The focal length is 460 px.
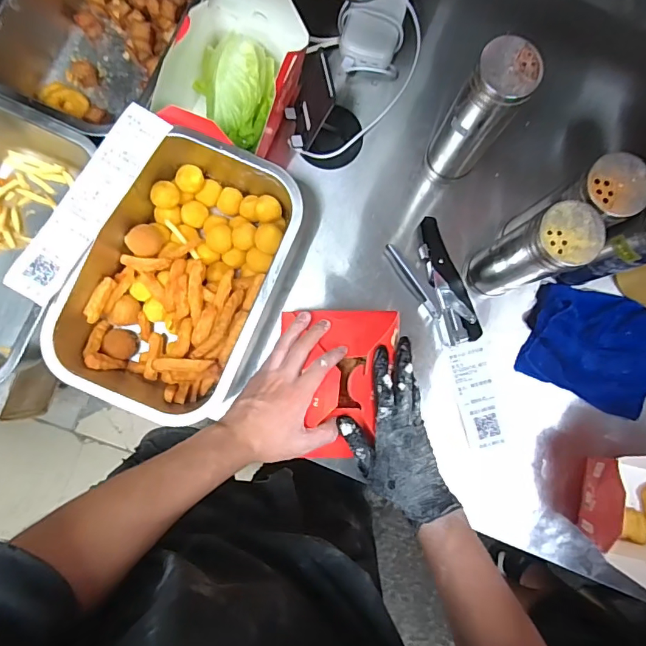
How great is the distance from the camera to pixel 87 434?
1358mm

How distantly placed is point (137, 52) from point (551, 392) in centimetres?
80.8

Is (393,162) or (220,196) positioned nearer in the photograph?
(220,196)

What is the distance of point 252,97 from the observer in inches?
22.31

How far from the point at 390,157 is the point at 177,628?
96.3cm

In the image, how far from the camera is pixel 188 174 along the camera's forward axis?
1.882 ft

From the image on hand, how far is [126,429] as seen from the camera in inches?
54.31

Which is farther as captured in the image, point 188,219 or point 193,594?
point 188,219

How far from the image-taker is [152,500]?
0.362 meters

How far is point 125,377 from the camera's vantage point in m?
0.583

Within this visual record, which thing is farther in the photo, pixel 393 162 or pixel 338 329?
pixel 393 162

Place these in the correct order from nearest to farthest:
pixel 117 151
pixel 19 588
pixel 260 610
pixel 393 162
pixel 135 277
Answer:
pixel 19 588 < pixel 260 610 < pixel 117 151 < pixel 135 277 < pixel 393 162

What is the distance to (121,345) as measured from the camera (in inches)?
22.43

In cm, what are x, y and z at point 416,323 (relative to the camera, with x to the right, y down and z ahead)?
(12.8, 0.0, 62.9)

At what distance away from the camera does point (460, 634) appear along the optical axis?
410 millimetres

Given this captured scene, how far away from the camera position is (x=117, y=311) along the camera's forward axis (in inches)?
22.25

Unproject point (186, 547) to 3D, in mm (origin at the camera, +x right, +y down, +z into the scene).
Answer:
(-114, 188, 385)

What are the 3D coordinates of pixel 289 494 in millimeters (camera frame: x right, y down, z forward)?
(-38, 195, 521)

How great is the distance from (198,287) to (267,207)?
0.129 meters

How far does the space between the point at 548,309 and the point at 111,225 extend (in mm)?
546

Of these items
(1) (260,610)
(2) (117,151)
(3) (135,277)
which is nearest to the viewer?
(1) (260,610)

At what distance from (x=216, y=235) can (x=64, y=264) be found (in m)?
0.170

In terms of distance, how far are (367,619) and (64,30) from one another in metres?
0.785
